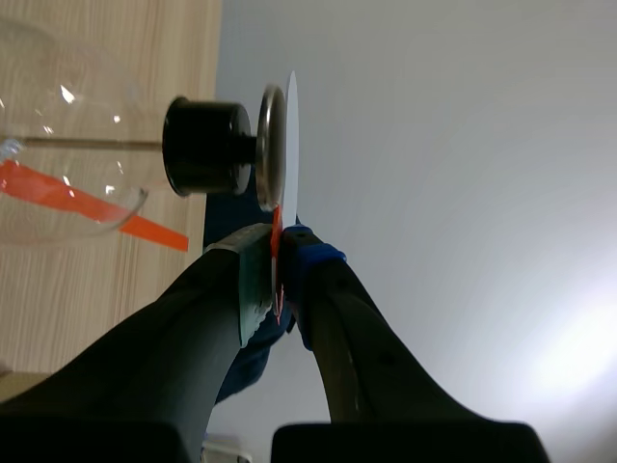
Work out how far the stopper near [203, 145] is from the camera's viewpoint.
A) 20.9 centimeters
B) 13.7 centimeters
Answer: B
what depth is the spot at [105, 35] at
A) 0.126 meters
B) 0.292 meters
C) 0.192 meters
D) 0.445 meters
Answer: B
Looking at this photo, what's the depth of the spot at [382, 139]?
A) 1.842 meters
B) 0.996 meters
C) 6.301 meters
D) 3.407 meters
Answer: B
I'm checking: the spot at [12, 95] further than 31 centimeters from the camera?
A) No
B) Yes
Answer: A
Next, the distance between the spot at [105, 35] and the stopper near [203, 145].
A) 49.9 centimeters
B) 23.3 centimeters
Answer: B
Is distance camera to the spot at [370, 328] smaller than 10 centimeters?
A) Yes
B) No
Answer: A
